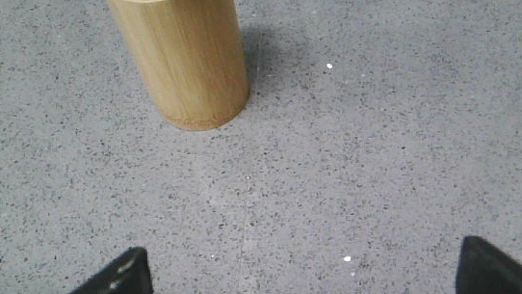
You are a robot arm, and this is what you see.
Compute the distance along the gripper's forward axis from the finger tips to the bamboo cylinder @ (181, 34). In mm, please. Roughly 206 mm ahead of the tips.
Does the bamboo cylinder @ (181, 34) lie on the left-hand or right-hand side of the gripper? Going by the photo, left.
